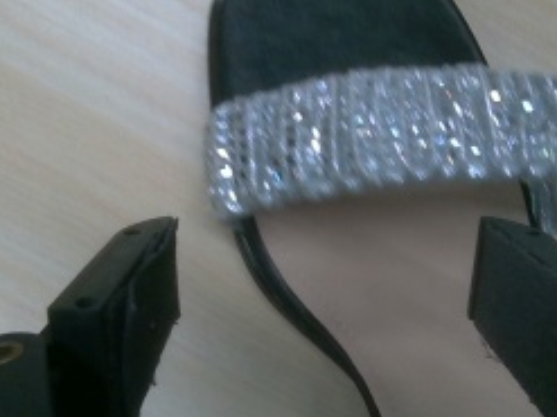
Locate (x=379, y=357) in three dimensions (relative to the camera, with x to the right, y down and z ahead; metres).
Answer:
(0.033, 0.049, 0.159)

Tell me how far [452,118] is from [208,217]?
83 millimetres

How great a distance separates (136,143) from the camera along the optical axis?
16.3 centimetres

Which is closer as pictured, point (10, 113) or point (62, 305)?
point (62, 305)

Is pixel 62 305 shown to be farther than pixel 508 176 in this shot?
No

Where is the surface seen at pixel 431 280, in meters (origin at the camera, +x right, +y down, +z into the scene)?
(0.050, 0.024, 0.159)

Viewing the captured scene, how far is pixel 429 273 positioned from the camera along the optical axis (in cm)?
15.9

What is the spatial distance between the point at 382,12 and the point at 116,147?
9.5 cm

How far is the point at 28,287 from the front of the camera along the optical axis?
162 millimetres

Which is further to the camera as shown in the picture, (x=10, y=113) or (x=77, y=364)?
(x=10, y=113)

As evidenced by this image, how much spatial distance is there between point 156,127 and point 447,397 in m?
0.130

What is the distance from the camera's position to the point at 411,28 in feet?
0.480

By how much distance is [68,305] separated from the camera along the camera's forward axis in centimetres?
6.7

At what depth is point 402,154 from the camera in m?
0.116

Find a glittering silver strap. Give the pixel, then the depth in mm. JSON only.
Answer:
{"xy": [413, 138], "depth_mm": 116}

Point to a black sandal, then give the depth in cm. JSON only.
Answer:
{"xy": [316, 23], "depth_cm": 14.7}

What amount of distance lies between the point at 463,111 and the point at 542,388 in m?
0.065

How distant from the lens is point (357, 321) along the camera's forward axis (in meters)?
0.159

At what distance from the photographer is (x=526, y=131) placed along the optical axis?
0.117 meters
